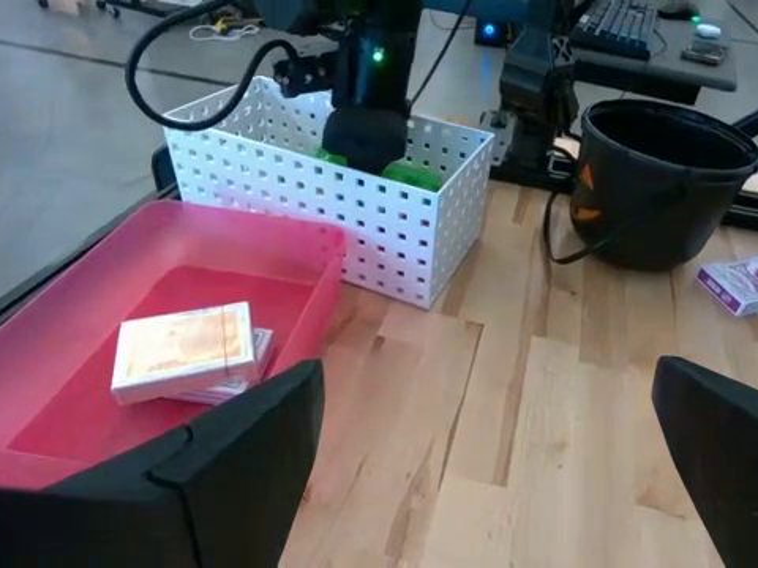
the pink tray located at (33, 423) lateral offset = 30 centimeters to the left
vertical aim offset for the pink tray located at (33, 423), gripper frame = 15 centimeters down
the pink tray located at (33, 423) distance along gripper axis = 20 centimeters
